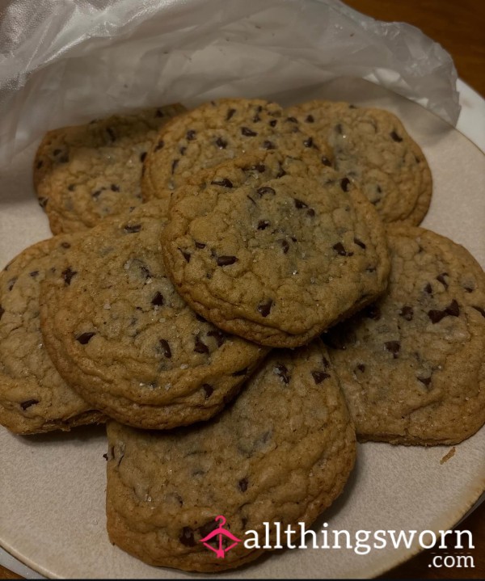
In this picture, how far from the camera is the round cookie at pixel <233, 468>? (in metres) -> 0.266 metres
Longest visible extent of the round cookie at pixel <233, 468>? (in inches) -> 3.5 inches
